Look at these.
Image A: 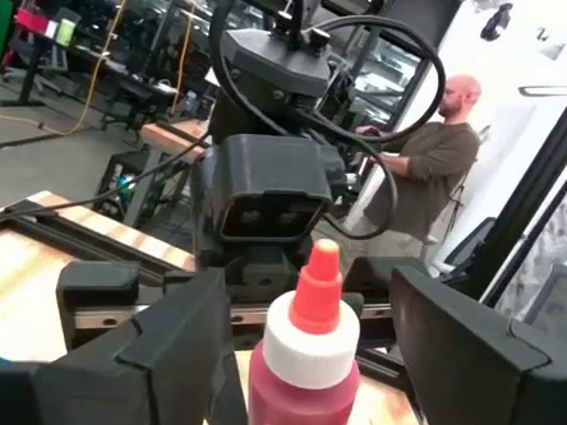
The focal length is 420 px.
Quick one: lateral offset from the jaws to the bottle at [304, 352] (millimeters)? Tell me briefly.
Just about 2 millimetres left.
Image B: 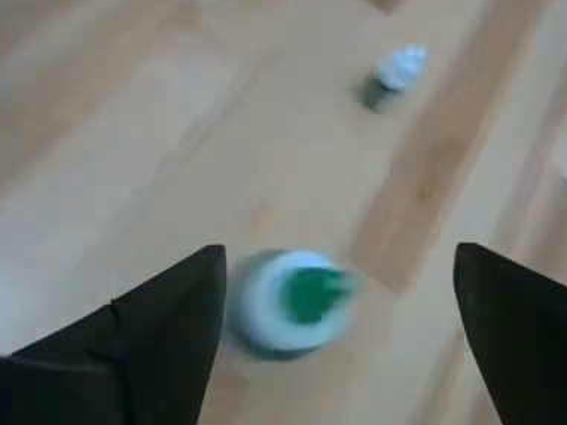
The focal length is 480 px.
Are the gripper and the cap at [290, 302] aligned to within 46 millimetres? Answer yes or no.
Yes
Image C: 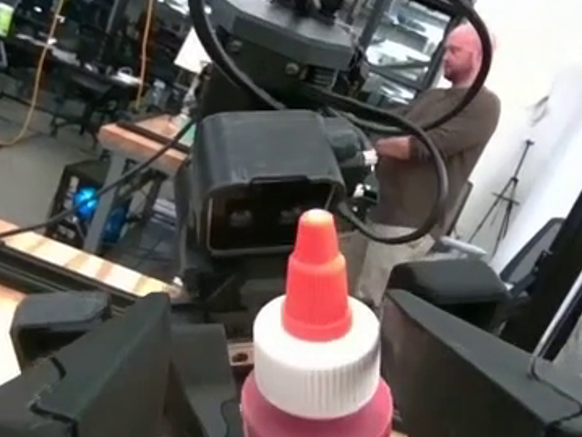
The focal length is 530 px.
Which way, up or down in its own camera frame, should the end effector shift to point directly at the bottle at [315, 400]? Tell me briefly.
Down.
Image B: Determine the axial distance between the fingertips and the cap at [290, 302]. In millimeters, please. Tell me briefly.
Close to 17 millimetres.
